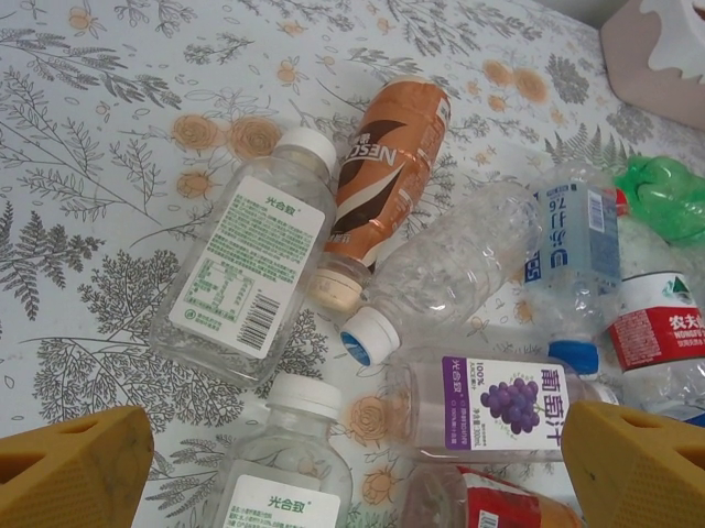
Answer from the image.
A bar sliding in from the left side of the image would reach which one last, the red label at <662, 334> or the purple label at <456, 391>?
the red label

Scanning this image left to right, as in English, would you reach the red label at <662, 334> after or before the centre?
after

